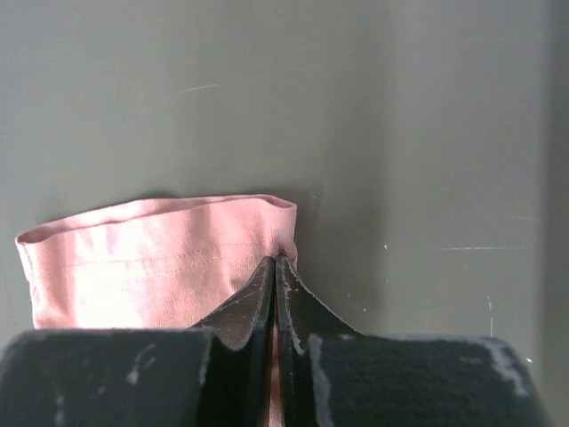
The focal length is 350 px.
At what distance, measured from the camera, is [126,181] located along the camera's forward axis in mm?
166

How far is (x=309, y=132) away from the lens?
0.451 ft

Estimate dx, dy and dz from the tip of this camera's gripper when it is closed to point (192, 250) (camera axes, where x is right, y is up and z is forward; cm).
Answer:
(-3.7, 0.5, 0.6)

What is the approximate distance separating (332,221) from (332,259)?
0.02m

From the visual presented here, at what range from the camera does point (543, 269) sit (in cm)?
12.3

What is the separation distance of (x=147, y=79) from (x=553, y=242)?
0.17m

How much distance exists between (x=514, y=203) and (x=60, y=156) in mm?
203

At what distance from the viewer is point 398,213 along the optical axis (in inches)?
5.25

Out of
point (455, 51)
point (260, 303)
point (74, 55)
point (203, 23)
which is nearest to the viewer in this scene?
point (260, 303)

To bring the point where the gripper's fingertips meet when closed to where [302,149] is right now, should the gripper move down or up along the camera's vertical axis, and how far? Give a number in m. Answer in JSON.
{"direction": "up", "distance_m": 0.047}

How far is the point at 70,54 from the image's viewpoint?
0.16 m

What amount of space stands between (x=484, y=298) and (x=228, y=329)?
0.340 ft

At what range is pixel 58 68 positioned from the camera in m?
0.17

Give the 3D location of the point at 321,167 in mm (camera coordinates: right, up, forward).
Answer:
(15, 19, 139)

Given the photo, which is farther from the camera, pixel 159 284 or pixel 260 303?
pixel 159 284

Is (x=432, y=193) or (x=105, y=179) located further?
(x=105, y=179)

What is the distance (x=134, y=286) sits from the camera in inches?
6.50

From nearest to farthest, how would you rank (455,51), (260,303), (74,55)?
(260,303) < (455,51) < (74,55)

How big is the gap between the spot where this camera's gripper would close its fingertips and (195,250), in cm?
3.7

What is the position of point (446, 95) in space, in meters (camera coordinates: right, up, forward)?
(0.057, 0.043, 0.122)

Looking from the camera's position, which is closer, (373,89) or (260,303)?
(260,303)

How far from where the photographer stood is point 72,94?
6.55 inches

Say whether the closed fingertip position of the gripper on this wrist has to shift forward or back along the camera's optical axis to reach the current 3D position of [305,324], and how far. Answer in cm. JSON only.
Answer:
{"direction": "back", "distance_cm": 7.0}

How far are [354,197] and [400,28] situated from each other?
2.47 inches

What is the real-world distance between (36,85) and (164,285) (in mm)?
119

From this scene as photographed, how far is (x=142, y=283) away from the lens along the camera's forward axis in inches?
6.44

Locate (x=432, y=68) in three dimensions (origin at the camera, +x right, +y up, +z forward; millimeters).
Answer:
(52, 52, 121)
